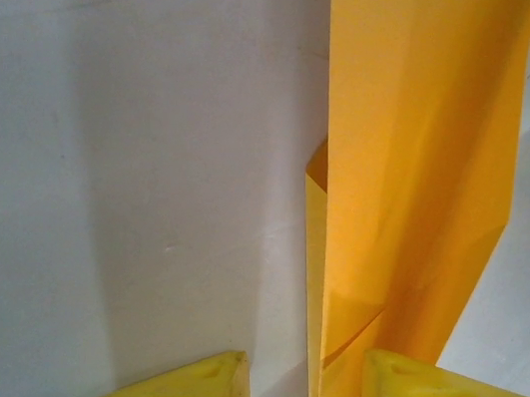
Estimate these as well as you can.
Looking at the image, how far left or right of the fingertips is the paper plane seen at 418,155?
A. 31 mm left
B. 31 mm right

B

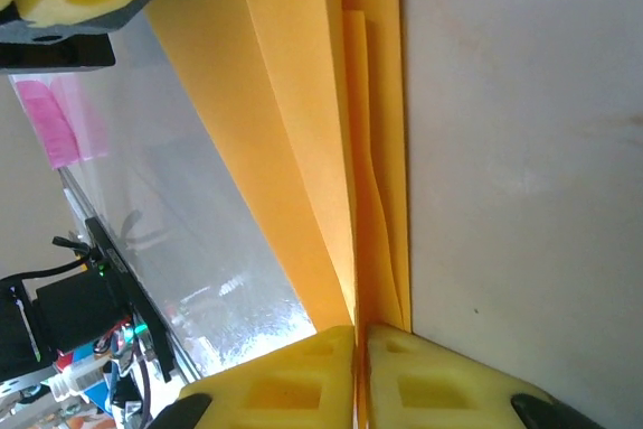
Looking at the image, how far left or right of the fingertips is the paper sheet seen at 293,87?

14 mm left

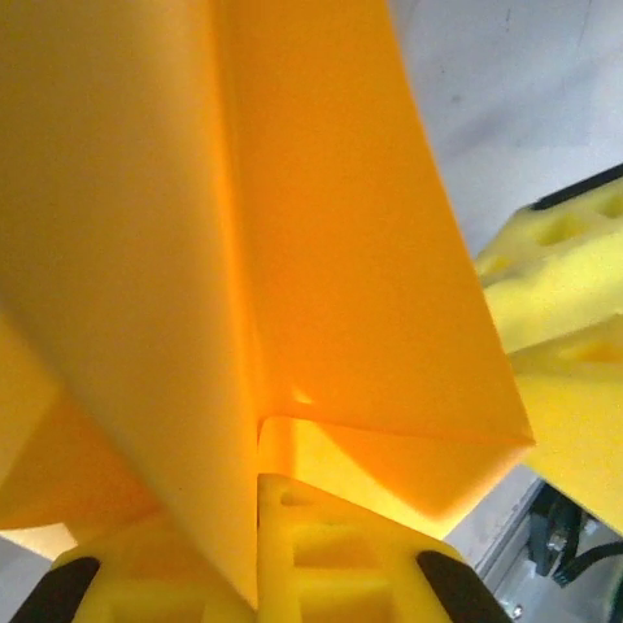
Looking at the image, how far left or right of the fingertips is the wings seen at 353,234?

17 mm right

